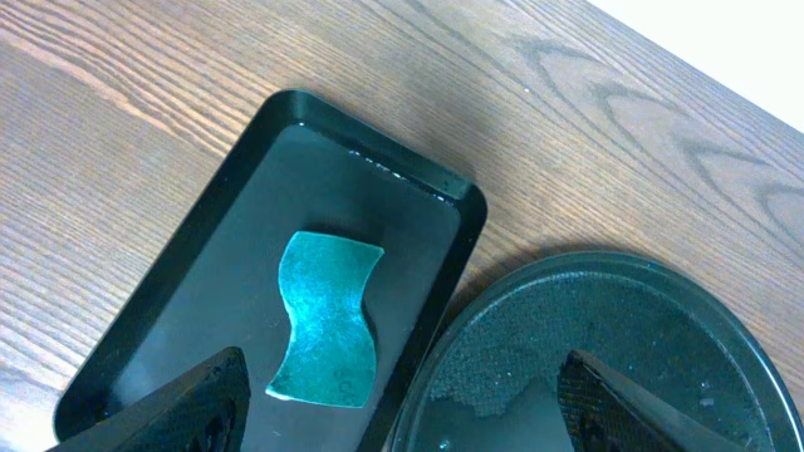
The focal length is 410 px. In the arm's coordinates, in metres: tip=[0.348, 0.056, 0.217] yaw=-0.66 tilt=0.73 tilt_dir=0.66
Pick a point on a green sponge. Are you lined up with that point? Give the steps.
Green sponge: at (328, 369)
Going straight down, the gripper lands at: (342, 344)
Gap right in the image ≈ -0.009 m
Gap up in the image ≈ -0.016 m
Image right, in the arm's axes = (cos(yaw), sin(yaw)) = (cos(-0.66), sin(-0.66)) = (0.790, -0.613)
Image up, in the arm's axes = (-sin(yaw), cos(yaw)) = (0.613, 0.790)
Move = gap right × image right + gap up × image up = -0.009 × (0.790, -0.613) + (-0.016) × (0.613, 0.790) = (-0.017, -0.007) m
New position = tip + move = (0.348, 0.056) + (-0.017, -0.007) = (0.331, 0.049) m
Length of the move = √((-0.017)² + (-0.007)²) = 0.018 m
Lined up (within 0.02 m)? 0.018 < 0.02, so yes
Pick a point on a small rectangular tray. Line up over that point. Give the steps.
Small rectangular tray: at (317, 175)
Going straight down, the gripper lands at: (342, 344)
Gap right in the image ≈ -0.025 m
Gap up in the image ≈ 0.133 m
Image right, in the arm's axes = (cos(yaw), sin(yaw)) = (cos(-0.66), sin(-0.66)) = (0.790, -0.613)
Image up, in the arm's axes = (-sin(yaw), cos(yaw)) = (0.613, 0.790)
Move = gap right × image right + gap up × image up = -0.025 × (0.790, -0.613) + 0.133 × (0.613, 0.790) = (0.062, 0.120) m
New position = tip + move = (0.348, 0.056) + (0.062, 0.120) = (0.410, 0.176) m
Length of the move = √(0.062² + 0.120²) = 0.135 m
Lined up to begin with (within 0.02 m)? 0.135 ≥ 0.02, so no
